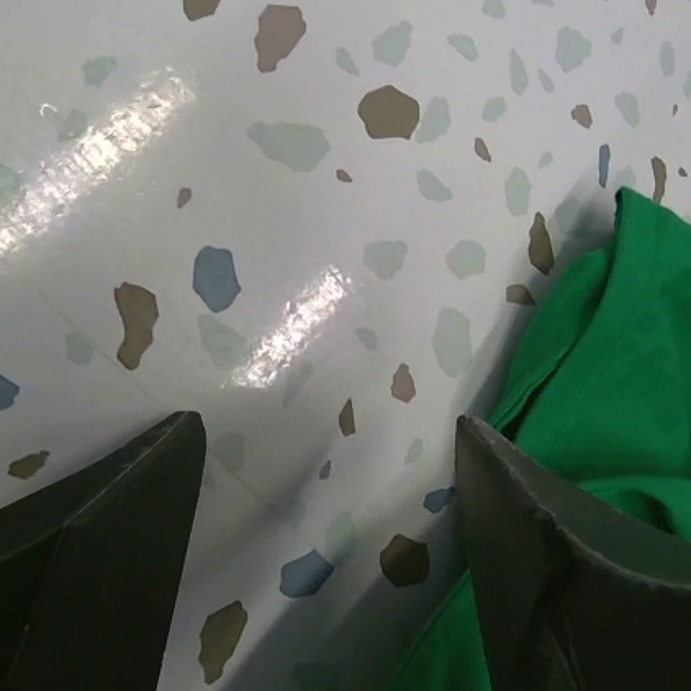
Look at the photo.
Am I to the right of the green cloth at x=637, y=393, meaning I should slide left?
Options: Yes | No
No
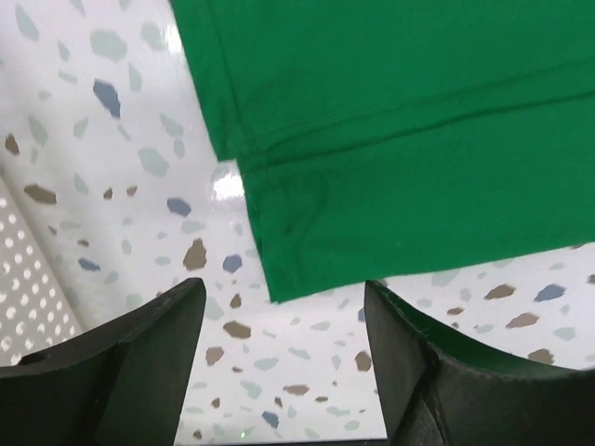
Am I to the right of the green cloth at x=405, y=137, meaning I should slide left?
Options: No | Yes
No
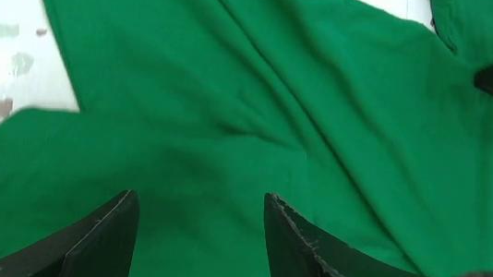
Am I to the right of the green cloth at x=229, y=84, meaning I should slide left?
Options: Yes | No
No
